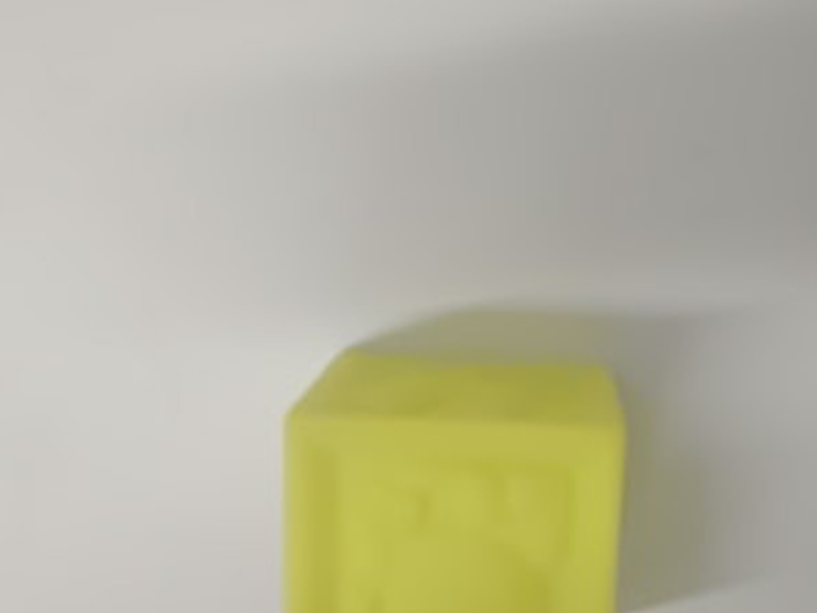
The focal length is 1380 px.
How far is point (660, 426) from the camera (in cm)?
26.9
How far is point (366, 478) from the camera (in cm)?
22.3
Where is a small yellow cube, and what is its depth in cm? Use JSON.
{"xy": [456, 486], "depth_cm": 22.4}
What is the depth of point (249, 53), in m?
0.25
